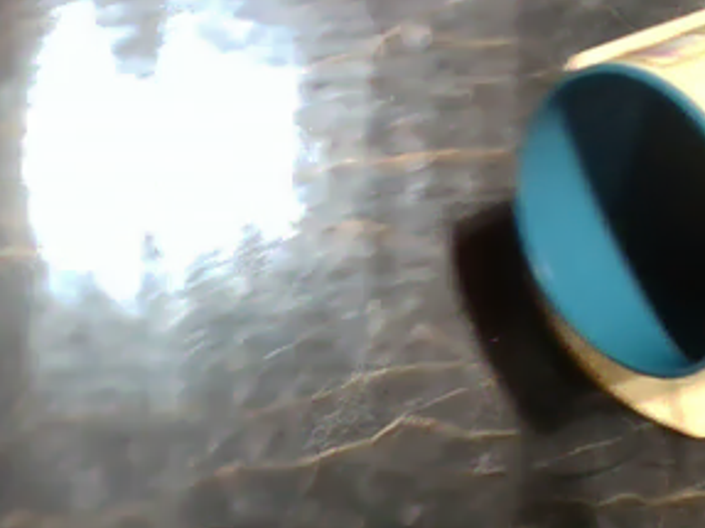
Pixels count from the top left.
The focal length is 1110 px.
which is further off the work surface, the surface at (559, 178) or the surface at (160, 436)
the surface at (559, 178)
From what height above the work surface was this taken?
421 mm
